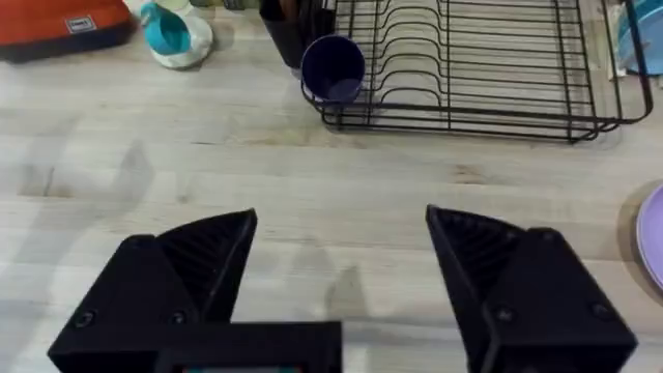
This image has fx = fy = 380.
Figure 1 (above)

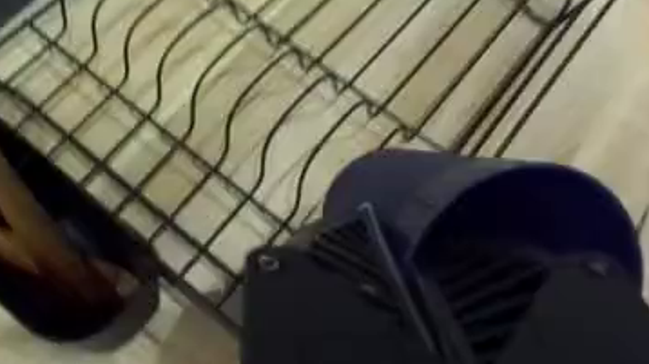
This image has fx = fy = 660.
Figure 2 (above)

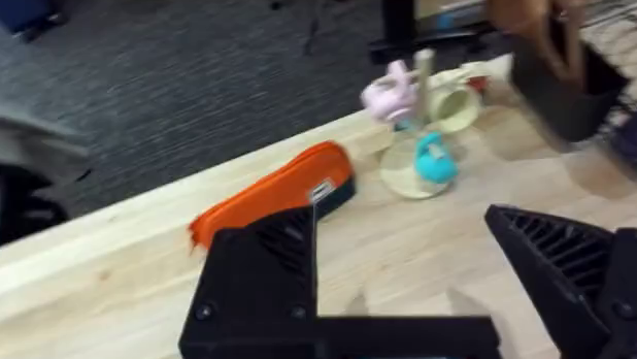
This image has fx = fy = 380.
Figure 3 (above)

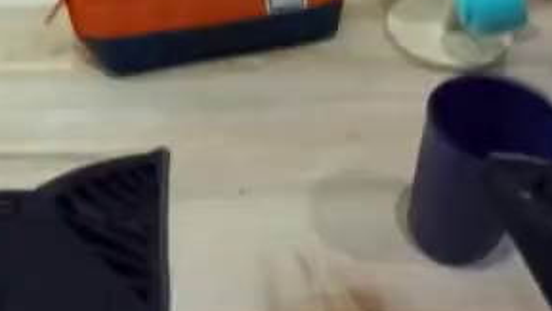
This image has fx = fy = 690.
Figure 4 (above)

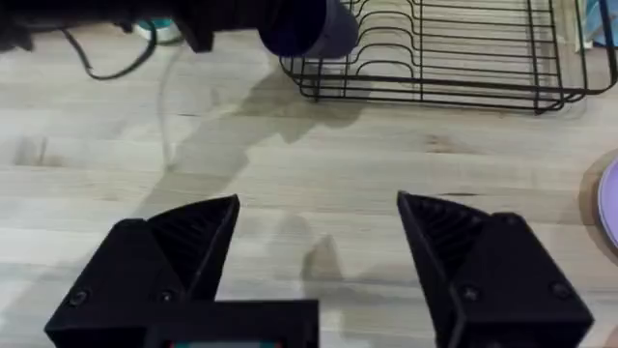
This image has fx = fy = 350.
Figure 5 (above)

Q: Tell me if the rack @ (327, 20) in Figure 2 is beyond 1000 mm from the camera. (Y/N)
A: N.
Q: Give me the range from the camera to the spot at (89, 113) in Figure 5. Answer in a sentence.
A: The spot at (89, 113) in Figure 5 has a depth from the camera of 546 mm.
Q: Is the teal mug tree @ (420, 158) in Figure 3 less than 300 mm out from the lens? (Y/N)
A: N.
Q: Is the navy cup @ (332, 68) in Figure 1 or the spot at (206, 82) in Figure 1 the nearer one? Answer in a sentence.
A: Comparing how far the navy cup @ (332, 68) in Figure 1 and the spot at (206, 82) in Figure 1 are from the camera, the nearer is the navy cup @ (332, 68) in Figure 1.
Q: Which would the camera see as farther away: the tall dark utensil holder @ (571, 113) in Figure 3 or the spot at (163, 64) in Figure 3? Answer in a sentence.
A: When the tall dark utensil holder @ (571, 113) in Figure 3 and the spot at (163, 64) in Figure 3 are compared by camera distance, the farther is the spot at (163, 64) in Figure 3.
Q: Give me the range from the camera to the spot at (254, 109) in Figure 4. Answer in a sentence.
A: The spot at (254, 109) in Figure 4 appears at a camera distance of 547 mm.
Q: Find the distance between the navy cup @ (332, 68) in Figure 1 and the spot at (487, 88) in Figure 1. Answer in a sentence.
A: Taking depth into account, the navy cup @ (332, 68) in Figure 1 and the spot at (487, 88) in Figure 1 are 229 mm apart.
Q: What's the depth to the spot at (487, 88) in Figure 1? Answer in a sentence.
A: The camera sees the spot at (487, 88) in Figure 1 at a depth of 547 mm.
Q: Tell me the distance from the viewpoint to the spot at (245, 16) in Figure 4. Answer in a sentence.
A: The depth of the spot at (245, 16) in Figure 4 is 563 mm.
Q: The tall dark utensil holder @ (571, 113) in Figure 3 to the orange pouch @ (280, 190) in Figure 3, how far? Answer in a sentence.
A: The distance separating the tall dark utensil holder @ (571, 113) in Figure 3 and the orange pouch @ (280, 190) in Figure 3 is roughly 362 mm.
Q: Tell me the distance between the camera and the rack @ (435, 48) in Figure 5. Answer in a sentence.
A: The range from the camera to the rack @ (435, 48) in Figure 5 is 540 mm.
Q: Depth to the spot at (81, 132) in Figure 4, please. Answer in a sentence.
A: From the lens, the spot at (81, 132) in Figure 4 is about 514 mm away.
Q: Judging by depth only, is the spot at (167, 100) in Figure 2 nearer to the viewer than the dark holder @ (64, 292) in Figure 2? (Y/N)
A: N.
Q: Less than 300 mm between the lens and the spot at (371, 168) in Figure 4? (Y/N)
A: N.
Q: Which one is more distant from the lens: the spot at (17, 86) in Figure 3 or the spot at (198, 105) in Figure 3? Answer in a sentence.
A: Comparing the spot at (17, 86) in Figure 3 with the spot at (198, 105) in Figure 3, the object at greater depth is the spot at (17, 86) in Figure 3.
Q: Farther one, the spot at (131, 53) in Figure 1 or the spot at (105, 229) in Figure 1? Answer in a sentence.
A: Of the spot at (131, 53) in Figure 1 and the spot at (105, 229) in Figure 1, the one sitting further away is the spot at (131, 53) in Figure 1.
